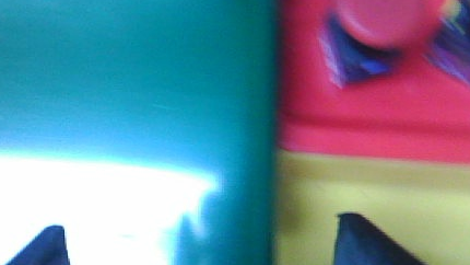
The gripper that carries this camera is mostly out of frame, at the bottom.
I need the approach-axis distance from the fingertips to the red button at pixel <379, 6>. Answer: 14.0 cm.
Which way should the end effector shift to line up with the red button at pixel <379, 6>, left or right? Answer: Right.
